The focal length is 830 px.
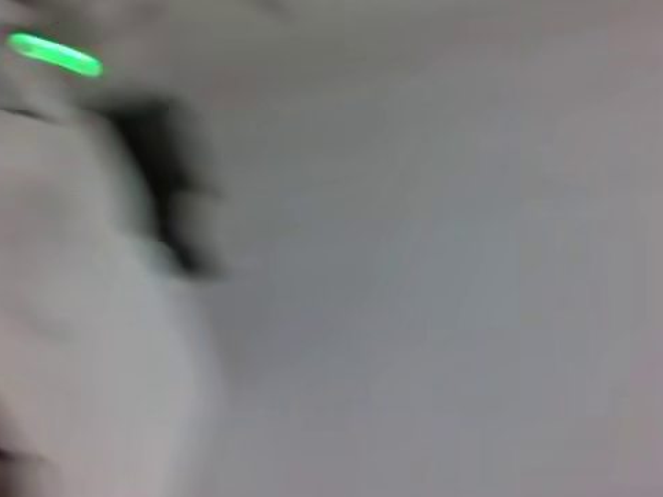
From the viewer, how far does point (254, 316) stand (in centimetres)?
60.4

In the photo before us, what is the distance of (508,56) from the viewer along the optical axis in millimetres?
678

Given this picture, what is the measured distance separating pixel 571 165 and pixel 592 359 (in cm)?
15.3

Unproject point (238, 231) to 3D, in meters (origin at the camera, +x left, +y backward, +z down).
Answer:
(0.072, -0.642, -0.013)

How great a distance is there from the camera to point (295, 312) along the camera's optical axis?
0.600m

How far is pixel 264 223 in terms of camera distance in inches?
25.29

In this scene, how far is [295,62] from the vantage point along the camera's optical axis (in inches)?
27.73

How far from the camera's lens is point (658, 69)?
0.642 m

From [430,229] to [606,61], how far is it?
0.668ft

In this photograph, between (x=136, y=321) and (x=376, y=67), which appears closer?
(x=136, y=321)

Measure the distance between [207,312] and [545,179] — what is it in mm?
267

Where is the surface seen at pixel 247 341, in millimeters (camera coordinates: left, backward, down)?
(59, -595, 66)

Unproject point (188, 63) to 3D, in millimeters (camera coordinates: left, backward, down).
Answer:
(124, -721, -160)

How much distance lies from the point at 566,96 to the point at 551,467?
11.45 inches

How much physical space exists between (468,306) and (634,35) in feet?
0.899

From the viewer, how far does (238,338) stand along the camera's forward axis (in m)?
0.597

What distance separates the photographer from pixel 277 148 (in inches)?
26.60

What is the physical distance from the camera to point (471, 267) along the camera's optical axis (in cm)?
59.1

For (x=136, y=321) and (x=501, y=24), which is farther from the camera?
(x=501, y=24)

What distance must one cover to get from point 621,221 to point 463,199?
11.3 centimetres
